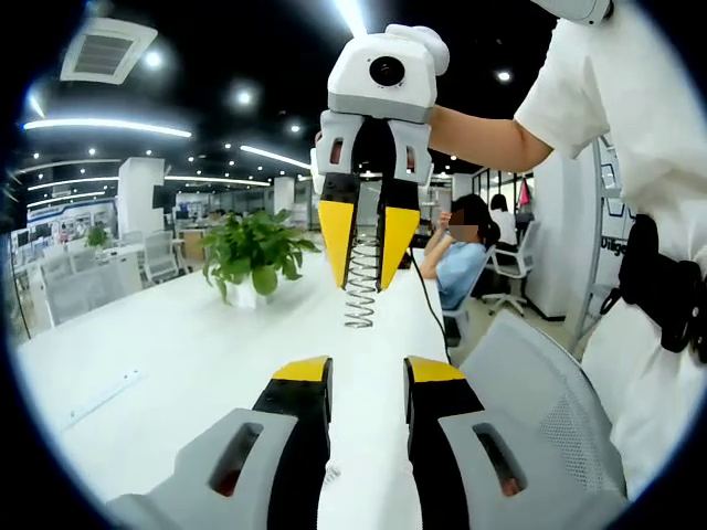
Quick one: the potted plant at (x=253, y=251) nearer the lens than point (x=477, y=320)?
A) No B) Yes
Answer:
B
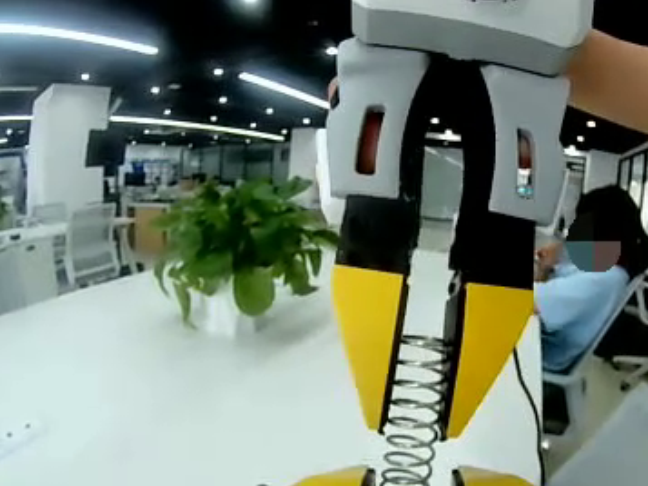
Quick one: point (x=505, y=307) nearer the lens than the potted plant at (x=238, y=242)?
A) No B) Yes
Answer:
B
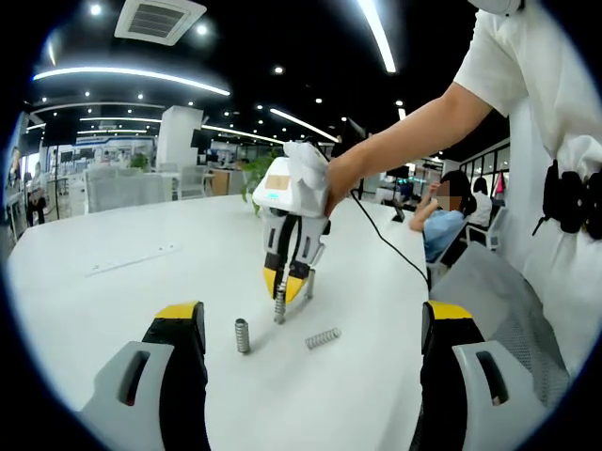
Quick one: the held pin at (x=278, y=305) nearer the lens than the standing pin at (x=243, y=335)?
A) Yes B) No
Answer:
B
